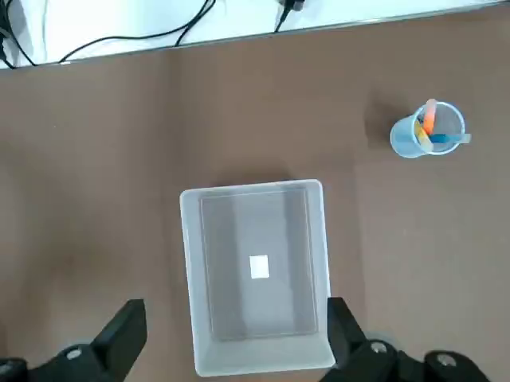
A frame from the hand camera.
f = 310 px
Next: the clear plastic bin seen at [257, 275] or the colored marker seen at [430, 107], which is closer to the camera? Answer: colored marker
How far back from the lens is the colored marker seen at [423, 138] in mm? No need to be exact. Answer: 516
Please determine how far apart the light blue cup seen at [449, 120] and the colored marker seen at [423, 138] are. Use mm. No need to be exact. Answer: 66
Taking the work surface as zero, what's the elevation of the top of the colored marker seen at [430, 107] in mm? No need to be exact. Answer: 105
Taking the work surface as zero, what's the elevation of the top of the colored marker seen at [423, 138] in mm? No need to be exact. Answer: 95
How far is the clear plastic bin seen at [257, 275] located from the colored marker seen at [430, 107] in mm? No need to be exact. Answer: 430
